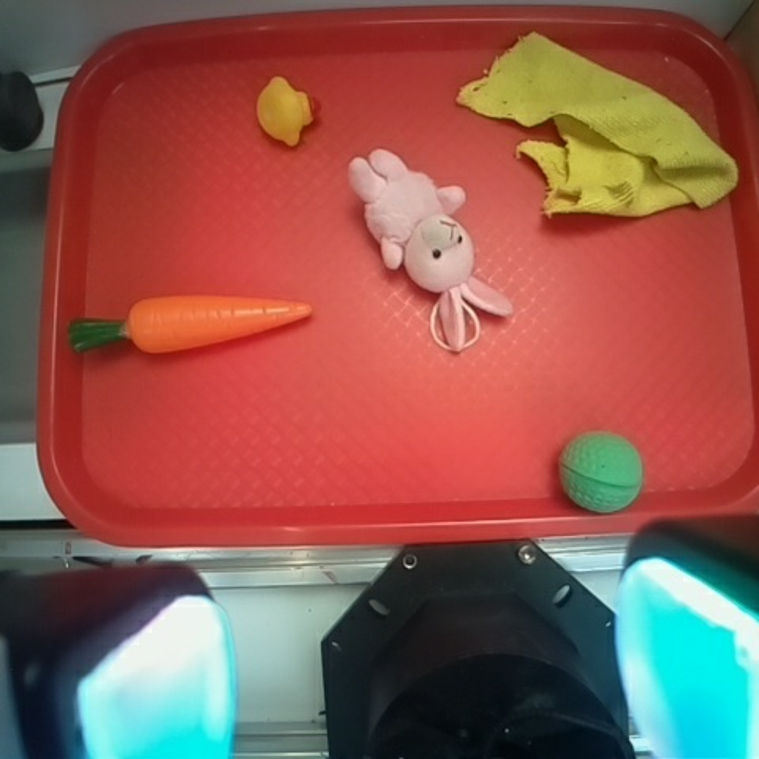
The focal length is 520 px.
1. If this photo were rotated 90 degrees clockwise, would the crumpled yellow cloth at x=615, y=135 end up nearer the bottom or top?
bottom
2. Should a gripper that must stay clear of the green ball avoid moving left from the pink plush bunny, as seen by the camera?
no
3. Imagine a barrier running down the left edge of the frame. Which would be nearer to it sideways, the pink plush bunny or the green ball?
the pink plush bunny
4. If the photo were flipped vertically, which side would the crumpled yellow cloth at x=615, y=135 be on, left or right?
right
